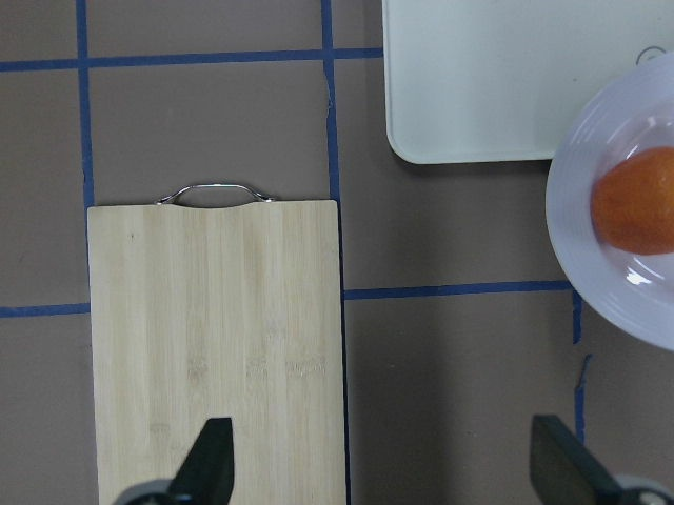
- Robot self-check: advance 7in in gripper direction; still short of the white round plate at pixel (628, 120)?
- yes
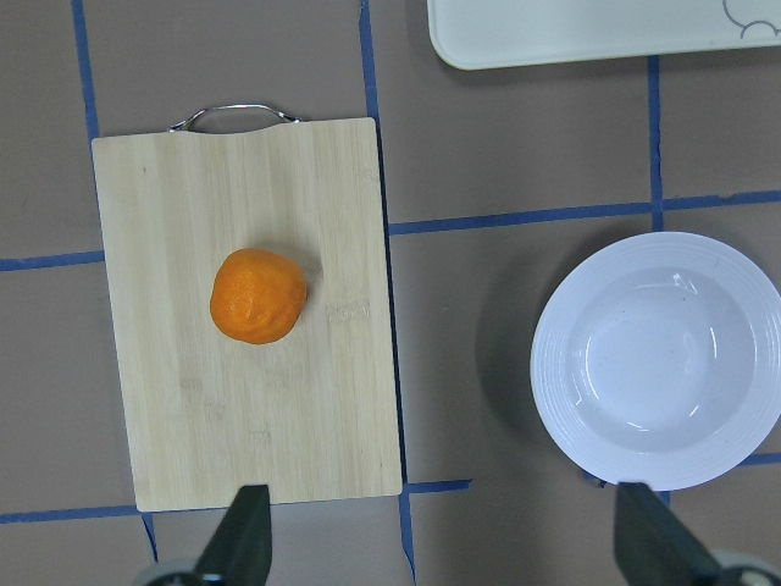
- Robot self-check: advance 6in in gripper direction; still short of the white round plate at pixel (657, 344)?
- yes
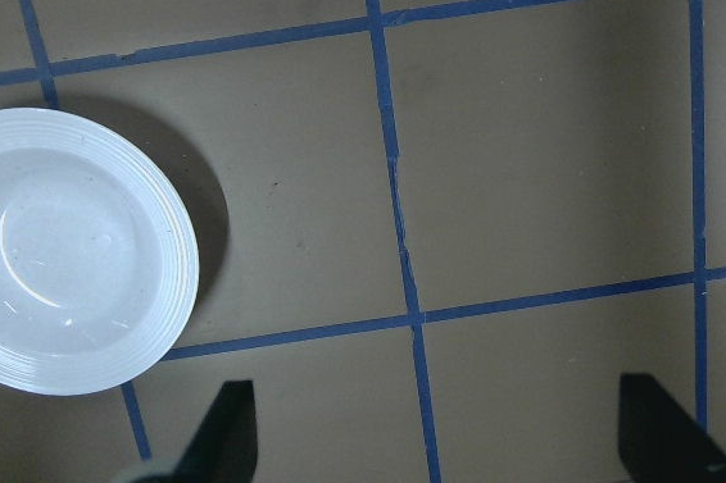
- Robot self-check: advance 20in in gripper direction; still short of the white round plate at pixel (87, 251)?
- no
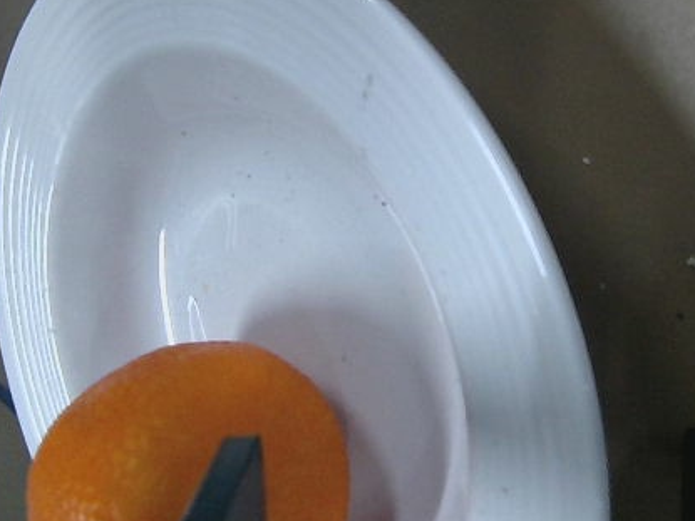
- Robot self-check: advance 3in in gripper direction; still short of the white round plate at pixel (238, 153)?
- no
